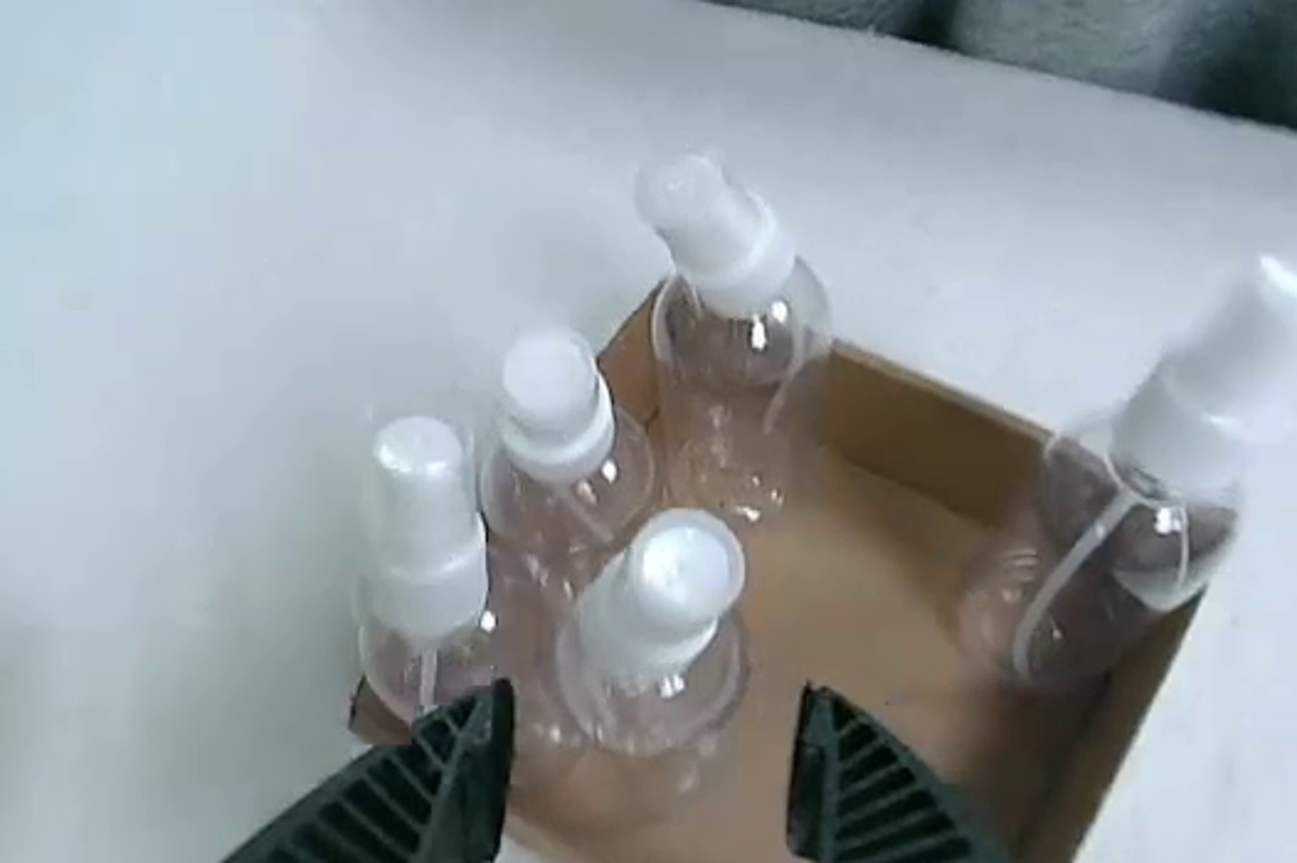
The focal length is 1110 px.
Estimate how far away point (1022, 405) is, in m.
0.328
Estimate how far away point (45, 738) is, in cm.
31.3
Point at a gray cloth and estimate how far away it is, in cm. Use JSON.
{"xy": [1241, 35], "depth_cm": 37.6}
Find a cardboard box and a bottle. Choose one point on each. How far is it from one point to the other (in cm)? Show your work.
Cardboard box: at (856, 573), depth ≈ 31.6 cm
Bottle: at (1125, 523), depth ≈ 22.4 cm
Offset in the image plane ≈ 3.4 cm
Depth offset = 31.6 − 22.4 = 9.2 cm
Total distance = √(offset in the image plane² + depth offset²) = √(3.4² + 9.2²) = 9.8 cm
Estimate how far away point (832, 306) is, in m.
0.346
